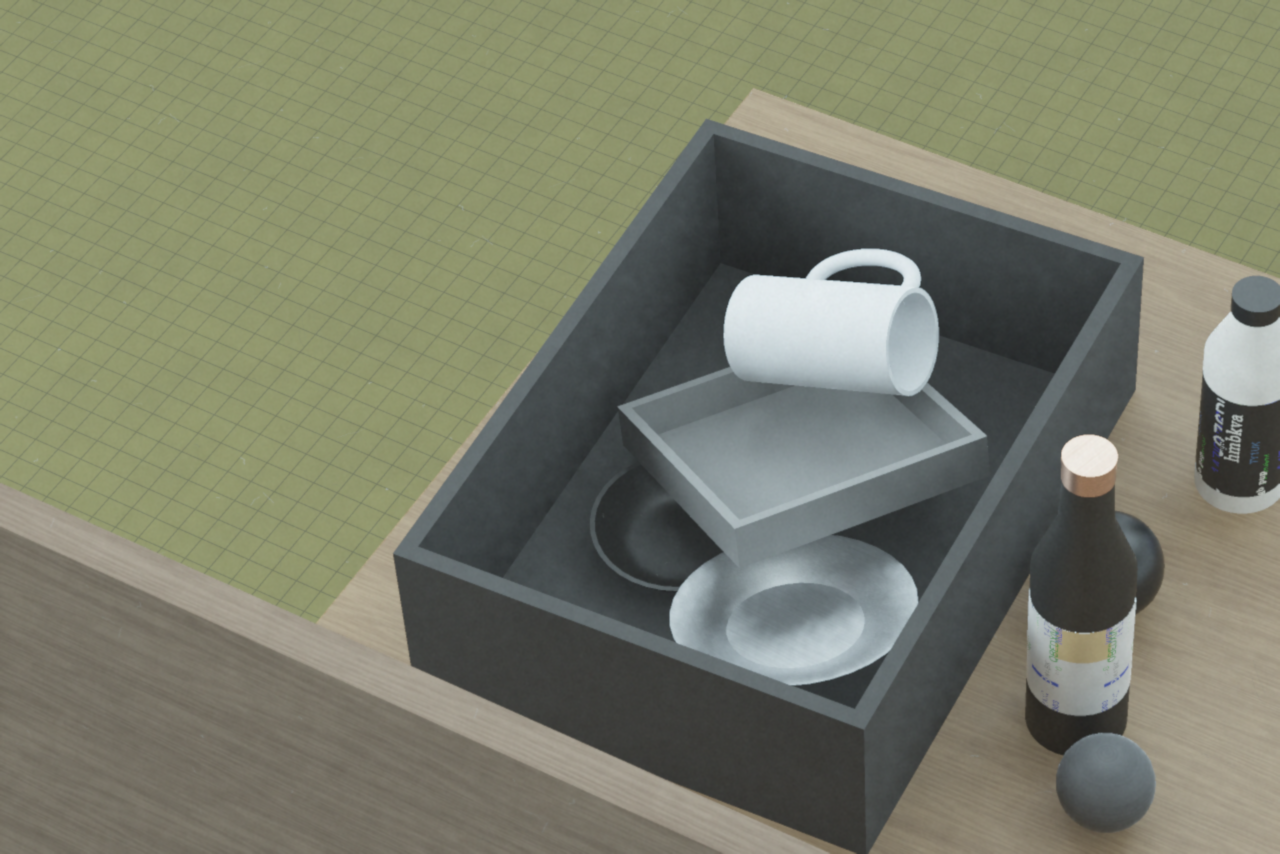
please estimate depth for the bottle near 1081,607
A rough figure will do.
2.1 metres
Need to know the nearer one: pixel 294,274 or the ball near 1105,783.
the ball near 1105,783
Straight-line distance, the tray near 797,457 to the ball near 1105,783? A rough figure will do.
0.3 metres
